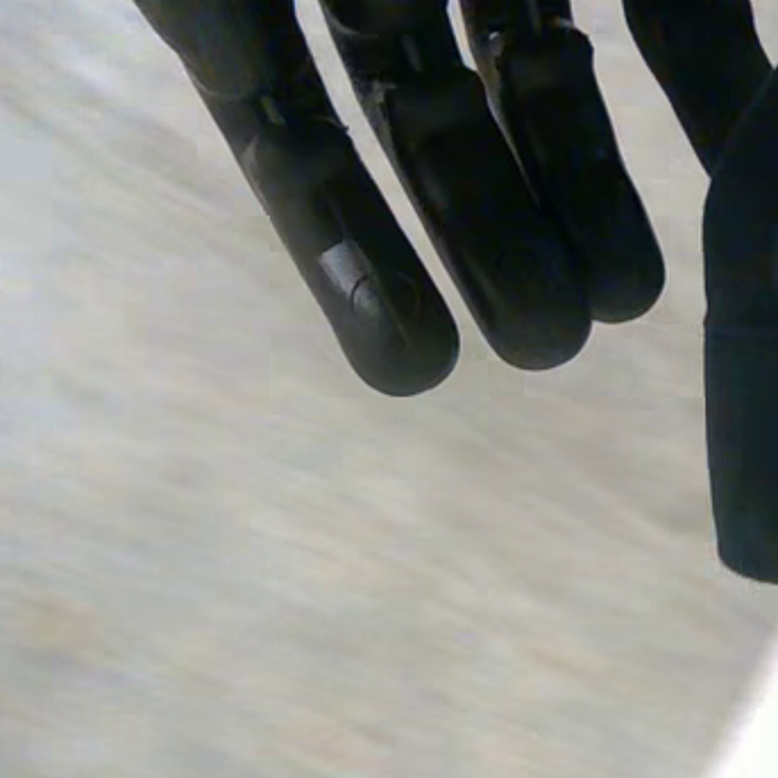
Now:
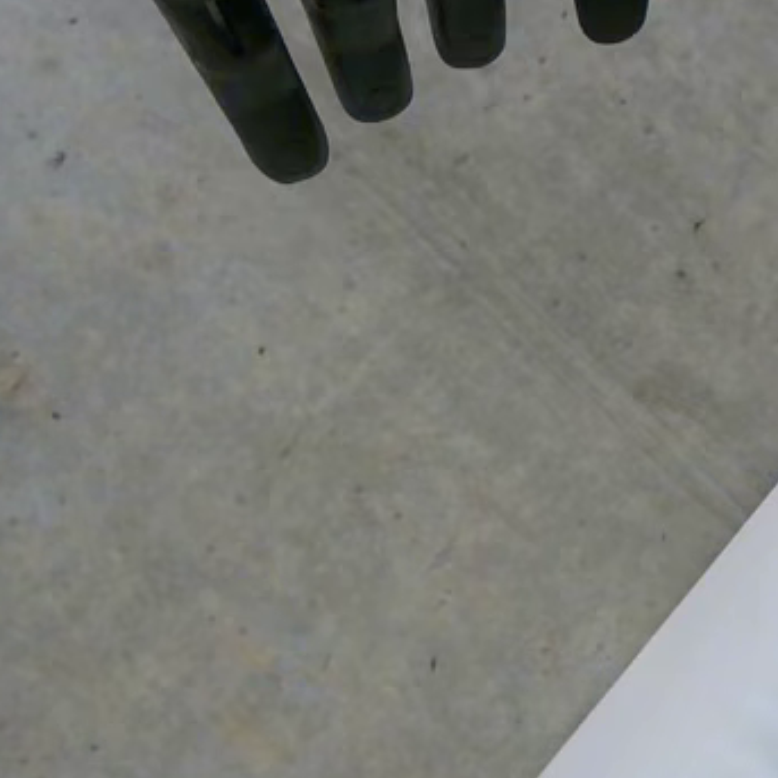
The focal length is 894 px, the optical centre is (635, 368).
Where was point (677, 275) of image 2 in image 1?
[693, 405]
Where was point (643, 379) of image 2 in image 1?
[679, 511]
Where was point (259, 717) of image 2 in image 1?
out of view
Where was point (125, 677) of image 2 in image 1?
out of view
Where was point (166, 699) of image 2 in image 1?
out of view
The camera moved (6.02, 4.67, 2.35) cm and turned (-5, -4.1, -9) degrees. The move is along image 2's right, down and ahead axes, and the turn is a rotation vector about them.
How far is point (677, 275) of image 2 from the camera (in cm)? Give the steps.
In image 1: (693, 405)
Lens distortion: small
With the camera's turn undone = (693, 405) rotated by (5, 4.1, 9) degrees = (757, 341)
Shift in x = 757 - 677 = 80 px
Pixels from centre = 757 - 635 = 122 px
Depth = (focal length * move right - pixels from centre * move ahead) / shift = (894 * 6.02 - 122 * 2.35) / 80 = (5381.88 - 286.7) / 80 = 5095.18 / 80 = 63.7 cm
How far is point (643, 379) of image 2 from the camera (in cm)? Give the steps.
In image 1: (679, 511)
Lens distortion: small
With the camera's turn undone = (679, 511) rotated by (5, 4.1, 9) degrees = (726, 443)
Shift in x = 726 - 643 = 83 px
Pixels from centre = 726 - 635 = 91 px
Depth = (focal length * move right - pixels from centre * move ahead) / shift = (894 * 6.02 - 91 * 2.35) / 83 = (5381.88 - 213.85) / 83 = 5168.03 / 83 = 62.3 cm
